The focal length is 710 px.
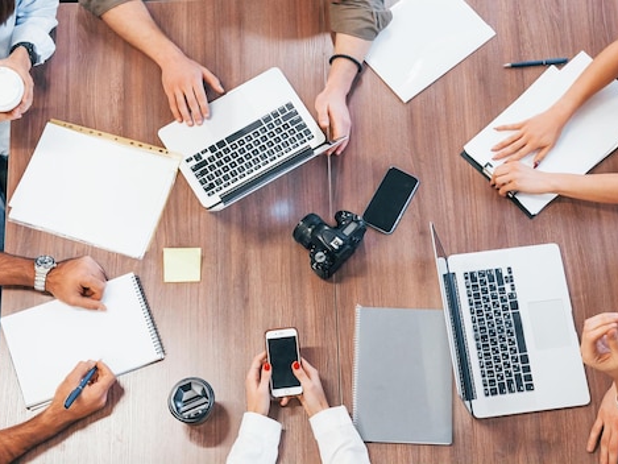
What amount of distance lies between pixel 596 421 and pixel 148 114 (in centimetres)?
114

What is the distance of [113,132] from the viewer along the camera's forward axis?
159 cm

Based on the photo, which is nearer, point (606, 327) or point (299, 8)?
point (606, 327)

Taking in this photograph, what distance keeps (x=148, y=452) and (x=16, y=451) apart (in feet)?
0.80

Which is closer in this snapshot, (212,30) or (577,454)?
(577,454)

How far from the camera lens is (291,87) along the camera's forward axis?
1606 millimetres

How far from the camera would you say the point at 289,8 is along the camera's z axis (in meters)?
1.66

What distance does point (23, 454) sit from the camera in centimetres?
141

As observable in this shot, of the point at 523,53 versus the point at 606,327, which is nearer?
the point at 606,327

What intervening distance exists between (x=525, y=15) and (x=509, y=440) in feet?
3.13

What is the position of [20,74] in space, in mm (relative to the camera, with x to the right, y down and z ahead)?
(-589, -322, 1489)

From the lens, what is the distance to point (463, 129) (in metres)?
1.58

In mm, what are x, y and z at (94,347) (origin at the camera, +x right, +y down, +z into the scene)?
(-433, 233, 1465)

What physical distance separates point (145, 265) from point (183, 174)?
0.69 ft

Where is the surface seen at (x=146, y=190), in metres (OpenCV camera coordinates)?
(-0.35, -0.09, 1.55)

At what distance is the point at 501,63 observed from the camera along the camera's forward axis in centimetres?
161

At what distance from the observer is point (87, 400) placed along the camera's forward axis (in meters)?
1.40

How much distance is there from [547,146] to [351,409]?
704 millimetres

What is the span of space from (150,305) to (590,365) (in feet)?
2.87

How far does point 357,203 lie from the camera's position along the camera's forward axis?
5.03 ft

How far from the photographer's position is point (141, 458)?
4.64ft
